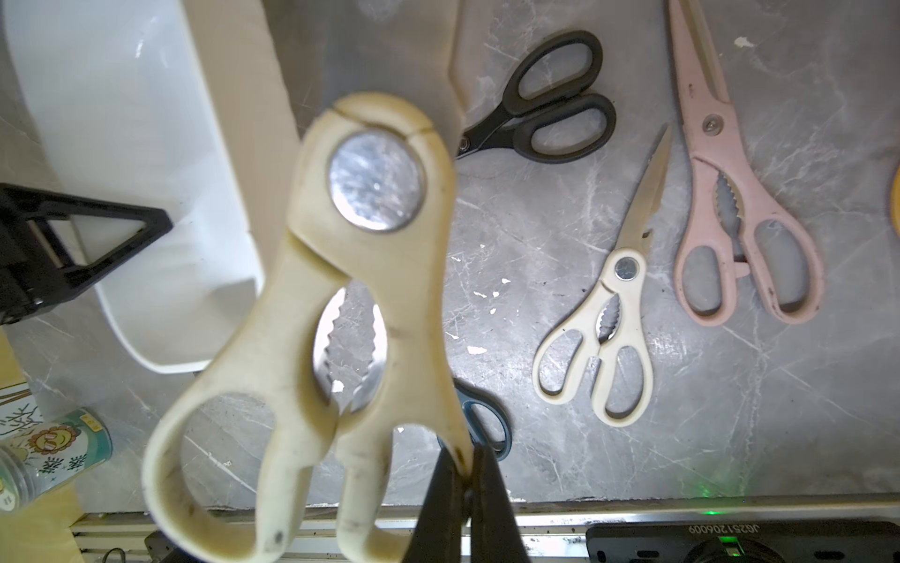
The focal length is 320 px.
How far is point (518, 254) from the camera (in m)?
0.243
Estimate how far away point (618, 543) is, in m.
0.248
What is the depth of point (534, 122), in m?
0.217
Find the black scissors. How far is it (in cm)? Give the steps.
Pixel: (473, 397)
Opposite edges: (477, 390), (500, 460)
Size in pixels = √((500 - 477)² + (460 - 390)²) = 74 px
Actual size ≈ 6.2 cm
Distance = focal length × actual size / size in pixels = 320 × 6.2 / 74 = 26.8 cm
